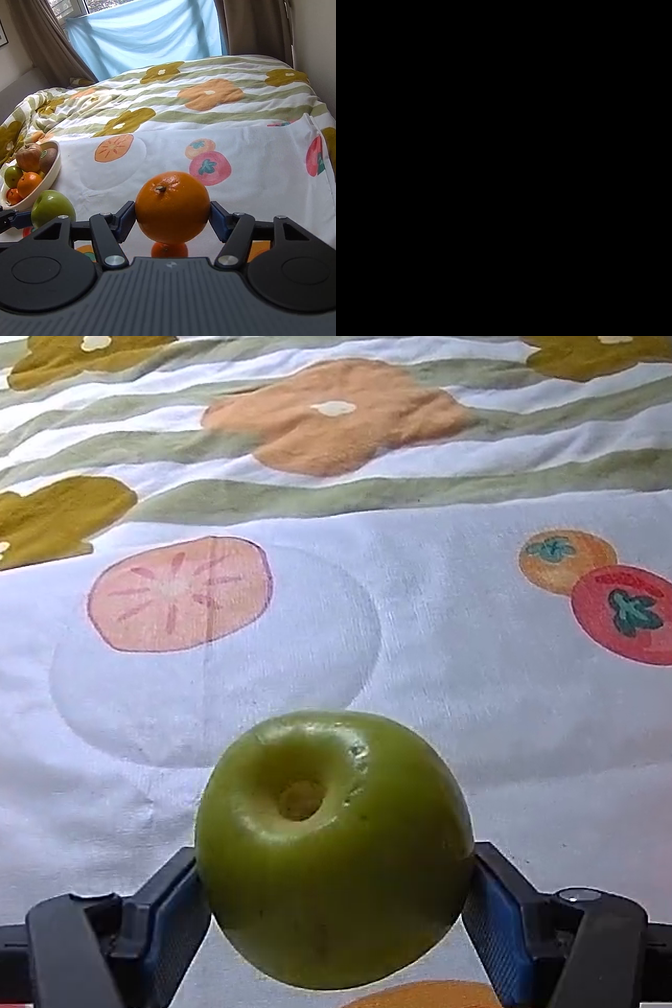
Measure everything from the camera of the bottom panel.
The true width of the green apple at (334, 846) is 5cm.
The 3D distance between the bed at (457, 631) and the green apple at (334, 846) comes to 20cm.
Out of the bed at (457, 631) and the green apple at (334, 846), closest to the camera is the green apple.
